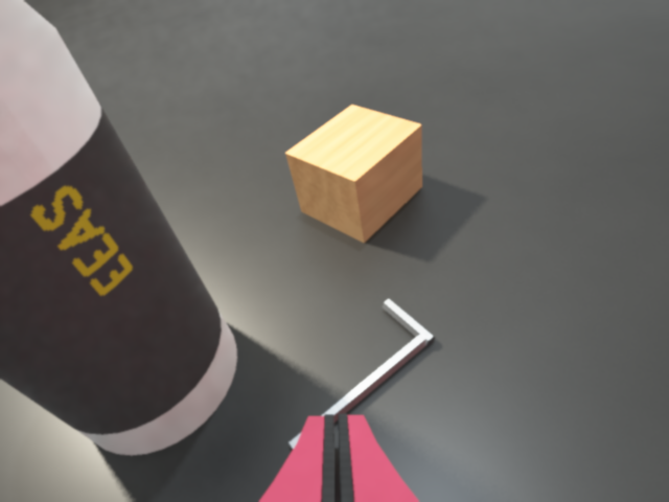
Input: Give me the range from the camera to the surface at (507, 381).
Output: Approximately 11.9 centimeters.
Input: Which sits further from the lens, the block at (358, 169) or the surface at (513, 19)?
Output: It would be the surface at (513, 19).
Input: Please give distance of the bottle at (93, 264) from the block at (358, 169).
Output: I'd say 9.0 centimeters.
